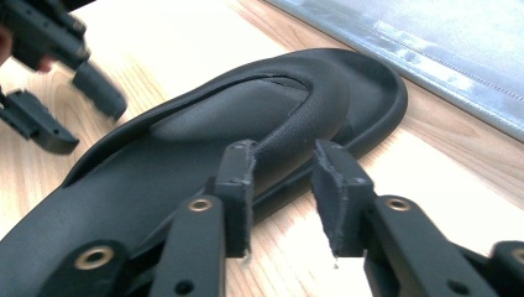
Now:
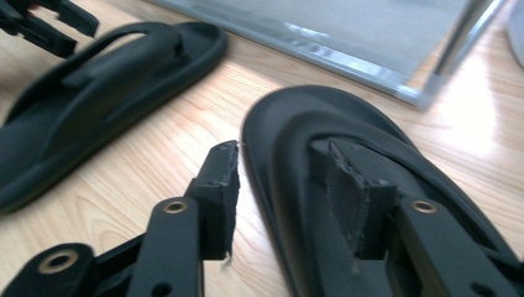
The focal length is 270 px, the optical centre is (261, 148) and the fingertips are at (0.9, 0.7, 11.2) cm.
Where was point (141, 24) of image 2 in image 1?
[290, 61]
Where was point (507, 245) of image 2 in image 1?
out of view
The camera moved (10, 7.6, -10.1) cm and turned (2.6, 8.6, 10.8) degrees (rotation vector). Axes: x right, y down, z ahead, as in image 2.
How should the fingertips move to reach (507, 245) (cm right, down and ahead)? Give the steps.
In image 1: out of view, so can't triangulate
Depth by eye ≈ 13.6 cm
Right of the camera ≈ 12.5 cm
Down from the camera ≈ 5.0 cm
Offset = (right, down, depth) - fingertips = (12.5, 5.0, 13.6) - (0.9, 0.7, 11.2) = (11.6, 4.3, 2.4) cm
Between the fingers? no
